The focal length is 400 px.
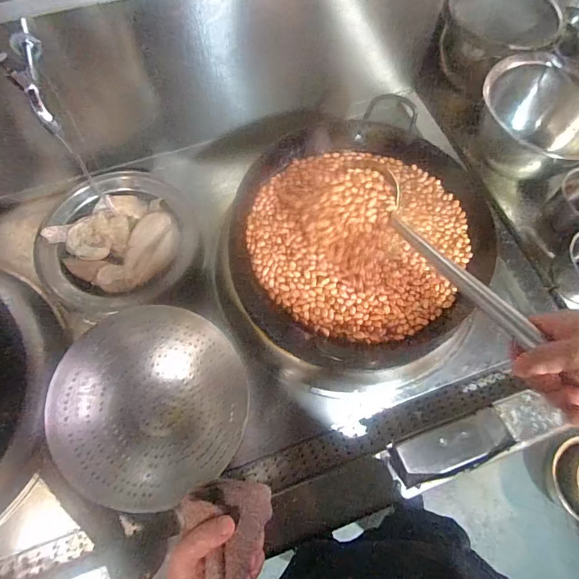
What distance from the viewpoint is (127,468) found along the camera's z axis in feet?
2.086

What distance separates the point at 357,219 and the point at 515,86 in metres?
0.579

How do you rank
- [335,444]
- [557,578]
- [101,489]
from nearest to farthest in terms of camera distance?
[101,489] < [335,444] < [557,578]

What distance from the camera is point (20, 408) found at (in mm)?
659

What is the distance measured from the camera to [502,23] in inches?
38.10

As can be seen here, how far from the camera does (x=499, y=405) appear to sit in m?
0.699

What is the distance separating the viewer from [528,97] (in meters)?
0.856

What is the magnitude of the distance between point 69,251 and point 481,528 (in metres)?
1.547

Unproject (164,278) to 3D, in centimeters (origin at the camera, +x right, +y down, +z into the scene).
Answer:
(-24.2, -2.1, 77.5)

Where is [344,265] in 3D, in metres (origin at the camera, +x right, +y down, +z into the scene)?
(0.083, -0.037, 0.604)

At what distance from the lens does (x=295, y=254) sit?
632 mm

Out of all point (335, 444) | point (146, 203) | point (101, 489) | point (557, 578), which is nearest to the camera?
point (101, 489)

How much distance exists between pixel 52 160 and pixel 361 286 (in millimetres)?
756

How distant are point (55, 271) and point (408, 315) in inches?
26.30

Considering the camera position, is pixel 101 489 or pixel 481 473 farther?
pixel 481 473

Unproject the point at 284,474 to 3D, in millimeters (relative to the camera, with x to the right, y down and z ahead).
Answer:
(-9, 320, 690)

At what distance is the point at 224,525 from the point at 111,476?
303 mm

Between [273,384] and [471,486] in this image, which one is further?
[471,486]

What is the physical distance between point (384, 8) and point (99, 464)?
124.9cm

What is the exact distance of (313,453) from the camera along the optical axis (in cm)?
70.6

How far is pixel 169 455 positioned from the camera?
66.1 cm

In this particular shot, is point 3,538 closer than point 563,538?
Yes

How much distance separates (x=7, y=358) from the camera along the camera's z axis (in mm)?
658
